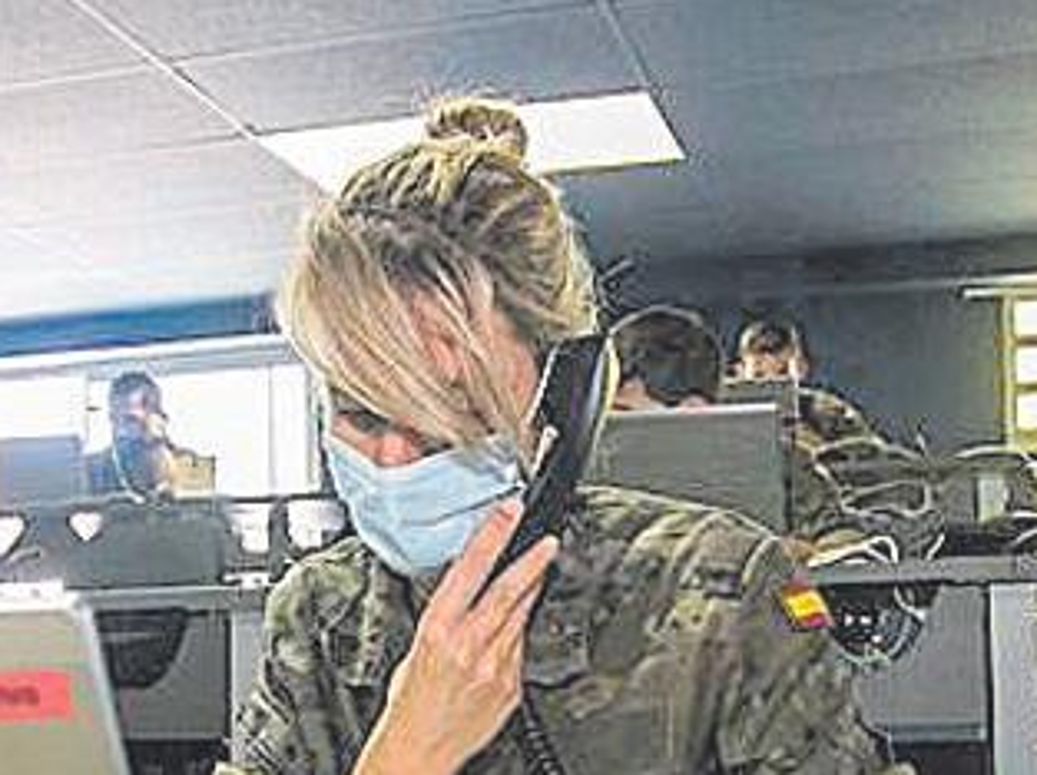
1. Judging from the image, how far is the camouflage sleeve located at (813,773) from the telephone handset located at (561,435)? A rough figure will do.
0.3 m
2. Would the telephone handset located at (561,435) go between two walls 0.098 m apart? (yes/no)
Yes
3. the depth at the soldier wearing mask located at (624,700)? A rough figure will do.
1.8 m
